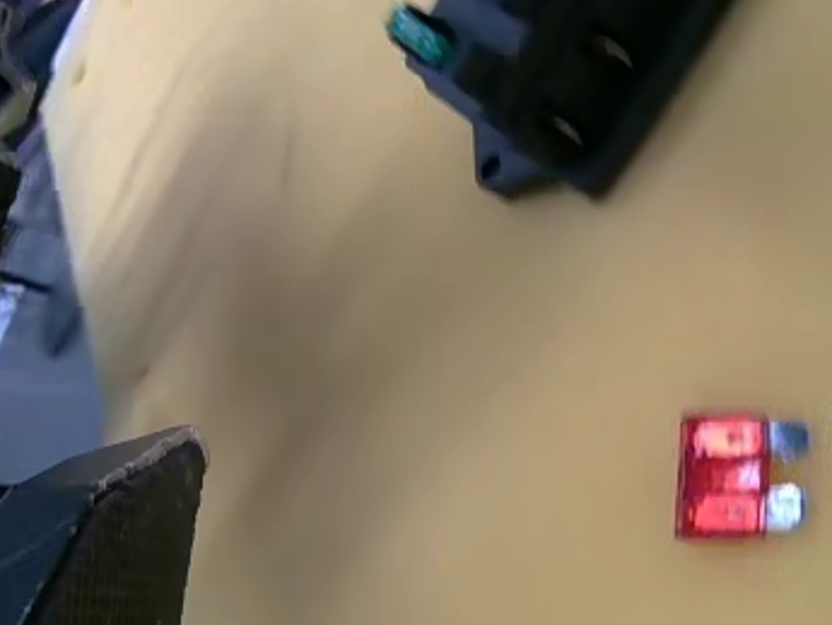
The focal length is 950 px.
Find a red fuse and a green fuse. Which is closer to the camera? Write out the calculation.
Red fuse: at (727, 498), depth ≈ 13.6 cm
Green fuse: at (423, 34), depth ≈ 17.1 cm
Compare the depths: 13.6 < 17.1
Closer to the camera: red fuse
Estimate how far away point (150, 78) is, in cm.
39.4
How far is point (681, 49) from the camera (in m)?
0.164
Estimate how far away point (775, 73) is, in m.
0.155
